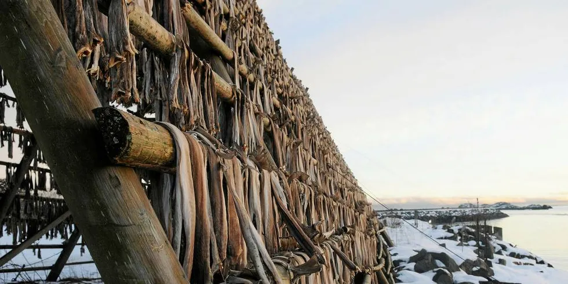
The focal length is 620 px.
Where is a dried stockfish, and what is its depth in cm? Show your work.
Pixel: (185, 197)
Opposite edges: (177, 128), (189, 277)
Apparent size = √((189 − 177)² + (277 − 128)²) = 149 px
Real size ≈ 40.4 cm
Distance = focal length × real size / apparent size = 620 × 40.4 / 149 = 168.1 cm
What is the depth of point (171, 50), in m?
1.827
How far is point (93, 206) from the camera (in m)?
1.553
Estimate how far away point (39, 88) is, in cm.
155.3
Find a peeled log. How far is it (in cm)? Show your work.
Pixel: (135, 141)
Opposite edges: (93, 112), (174, 163)
Apparent size = √((174 − 93)² + (163 − 112)²) = 96 px
Real size ≈ 24.5 cm
Distance = focal length × real size / apparent size = 620 × 24.5 / 96 = 158.2 cm
